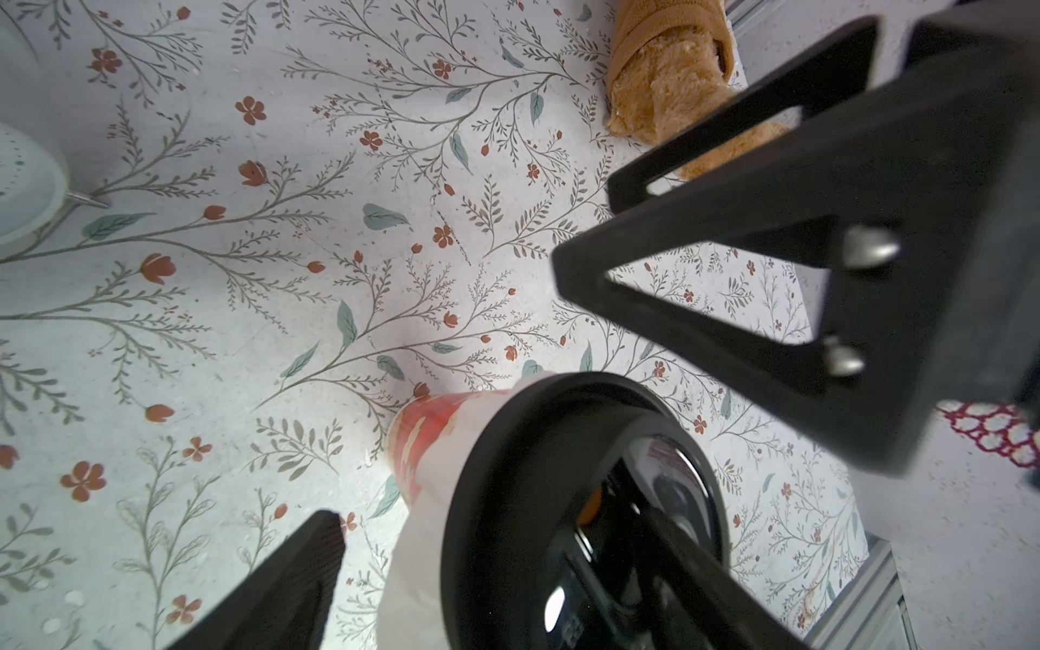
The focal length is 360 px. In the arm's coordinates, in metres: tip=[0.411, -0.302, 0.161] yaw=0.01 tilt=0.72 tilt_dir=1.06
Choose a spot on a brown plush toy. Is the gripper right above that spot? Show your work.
Brown plush toy: pixel (669, 72)
Going straight down, the gripper lands at: (407, 445)
Error right in the image ≈ 0.197 m
Error up in the image ≈ 0.265 m
Image right, in the arm's axes = (cos(yaw), sin(yaw)) = (cos(0.01), sin(0.01)) = (1.000, 0.010)
Image up, in the arm's axes = (-sin(yaw), cos(yaw)) = (-0.010, 1.000)
Move = error right × image right + error up × image up = 0.197 × (1.000, 0.010) + 0.265 × (-0.010, 1.000) = (0.194, 0.267) m
New position = tip + move = (0.411, -0.302) + (0.194, 0.267) = (0.605, -0.035) m
Length of the move = √(0.194² + 0.267²) = 0.330 m
Lined up (within 0.02 m)? 0.330 ≥ 0.02, so no
